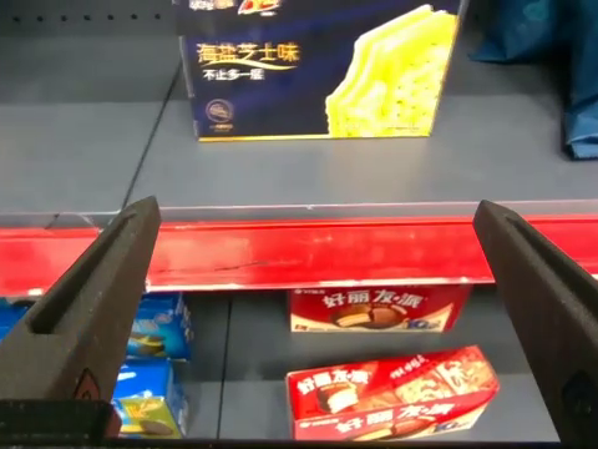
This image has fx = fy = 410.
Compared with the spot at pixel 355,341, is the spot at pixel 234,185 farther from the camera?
Nope.

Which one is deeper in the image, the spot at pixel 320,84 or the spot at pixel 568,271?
The spot at pixel 320,84 is further away.

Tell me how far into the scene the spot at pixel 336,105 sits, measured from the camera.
27.1 cm or so.

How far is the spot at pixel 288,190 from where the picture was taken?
24.7 cm from the camera.

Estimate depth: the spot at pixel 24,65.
Somewhere near 37.5 cm.

